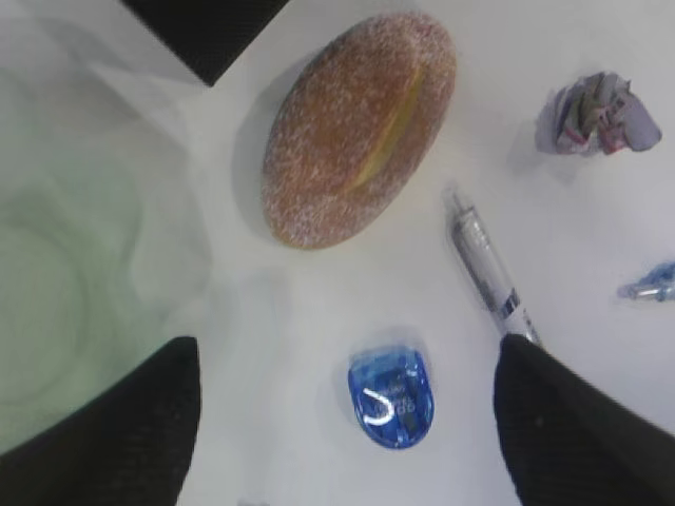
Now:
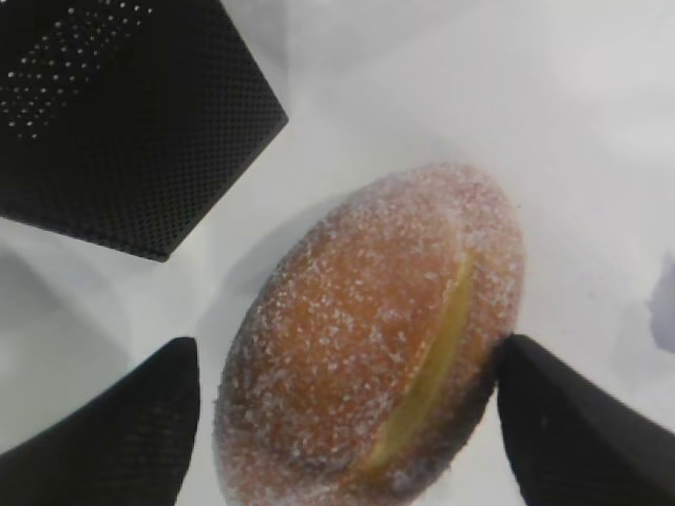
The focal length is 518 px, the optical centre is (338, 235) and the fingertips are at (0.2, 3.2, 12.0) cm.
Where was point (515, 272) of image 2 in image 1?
[447, 77]
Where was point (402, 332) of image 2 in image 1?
[379, 104]
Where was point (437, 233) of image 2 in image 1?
[403, 49]
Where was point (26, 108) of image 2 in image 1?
out of view
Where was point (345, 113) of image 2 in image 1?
out of view
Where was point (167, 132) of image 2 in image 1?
out of view
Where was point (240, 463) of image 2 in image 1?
[282, 182]
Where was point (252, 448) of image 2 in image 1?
[290, 172]
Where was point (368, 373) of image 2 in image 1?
[358, 127]
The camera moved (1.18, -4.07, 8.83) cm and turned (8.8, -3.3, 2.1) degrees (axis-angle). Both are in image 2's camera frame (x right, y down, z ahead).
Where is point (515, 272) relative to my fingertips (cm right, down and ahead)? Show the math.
Same point in image 1: (447, 77)
Lens distortion: small
With the camera's turn undone = (447, 77) rotated by (-8.8, 3.3, -2.1) degrees = (470, 155)
Disparity in y = 155 - 272 = -117 px
Pixels from centre = 155 - 235 = -80 px
Depth = (focal length * move down - pixels from centre * move ahead) / disparity = (518 * (-4.07) - (-80) * 8.83) / (-117) = (-2108.26 - (-706.4)) / (-117) = -1401.86 / (-117) = 12.0 cm
Right of the camera = (x - centre x) * depth / focal length = (515 - 338) * 12.0 / 518 = 4.1 cm
Down from the camera = (y - centre y) * depth / focal length = (272 - 235) * 12.0 / 518 = 0.9 cm
From the fingertips = (right, down, depth) - fingertips = (4.1, 0.9, 12.0) - (0.2, 3.2, 12.0) = (3.9, -2.3, 0.0) cm
Between the fingers? no
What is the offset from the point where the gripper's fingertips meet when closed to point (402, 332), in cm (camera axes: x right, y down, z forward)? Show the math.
Same point in image 1: (379, 104)
Lens distortion: small
With the camera's turn undone = (379, 104) rotated by (-8.8, 3.3, -2.1) degrees = (404, 184)
Disparity in y = 184 - 332 = -148 px
Pixels from centre = 184 - 235 = -51 px
Depth = (focal length * move down - pixels from centre * move ahead) / disparity = (518 * (-4.07) - (-51) * 8.83) / (-148) = (-2108.26 - (-450.33)) / (-148) = -1657.93 / (-148) = 11.2 cm
Right of the camera = (x - centre x) * depth / focal length = (402 - 338) * 11.2 / 518 = 1.4 cm
Down from the camera = (y - centre y) * depth / focal length = (332 - 235) * 11.2 / 518 = 2.1 cm
From the fingertips = (right, down, depth) - fingertips = (1.4, 2.1, 11.2) - (0.2, 3.2, 12.0) = (1.2, -1.1, -0.8) cm
Between the fingers? maybe
